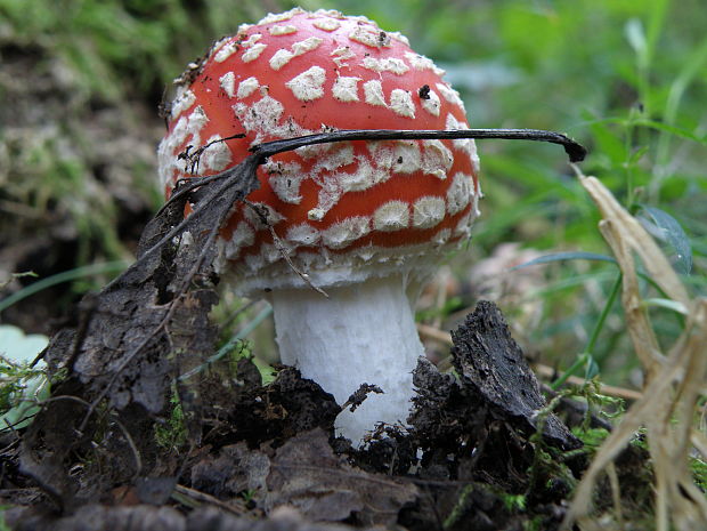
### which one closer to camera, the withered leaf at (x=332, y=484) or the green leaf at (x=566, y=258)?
The withered leaf.

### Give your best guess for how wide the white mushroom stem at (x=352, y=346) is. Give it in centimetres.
3.1 centimetres.

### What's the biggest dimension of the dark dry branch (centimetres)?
7.3 centimetres.

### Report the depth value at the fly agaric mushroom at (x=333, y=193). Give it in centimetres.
19.2 centimetres.

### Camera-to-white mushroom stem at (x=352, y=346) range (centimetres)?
21.4 centimetres.

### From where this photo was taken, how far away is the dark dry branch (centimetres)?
18.5 centimetres.

